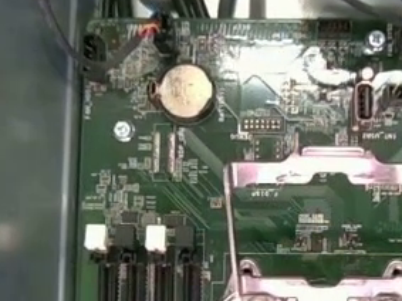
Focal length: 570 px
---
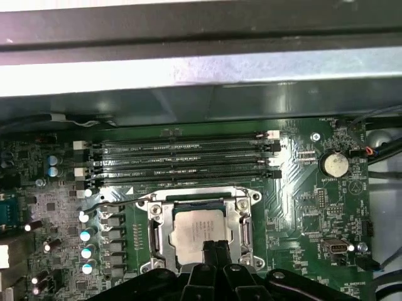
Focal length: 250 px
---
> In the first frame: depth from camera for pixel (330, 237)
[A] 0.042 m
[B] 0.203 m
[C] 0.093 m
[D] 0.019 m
B
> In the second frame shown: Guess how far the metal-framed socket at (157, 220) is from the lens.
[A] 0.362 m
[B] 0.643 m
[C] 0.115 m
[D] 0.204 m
D
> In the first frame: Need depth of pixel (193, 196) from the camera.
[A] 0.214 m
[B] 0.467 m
A
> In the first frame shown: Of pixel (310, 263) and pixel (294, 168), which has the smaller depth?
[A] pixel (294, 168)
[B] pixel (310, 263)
A
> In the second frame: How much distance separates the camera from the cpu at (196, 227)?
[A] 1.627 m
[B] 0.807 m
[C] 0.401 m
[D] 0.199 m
D
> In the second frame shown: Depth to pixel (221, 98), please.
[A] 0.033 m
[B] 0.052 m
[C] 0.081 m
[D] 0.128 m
D
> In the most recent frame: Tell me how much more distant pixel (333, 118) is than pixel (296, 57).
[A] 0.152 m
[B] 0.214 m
A
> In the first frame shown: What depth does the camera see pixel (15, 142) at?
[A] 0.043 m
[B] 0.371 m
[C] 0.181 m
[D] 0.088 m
C
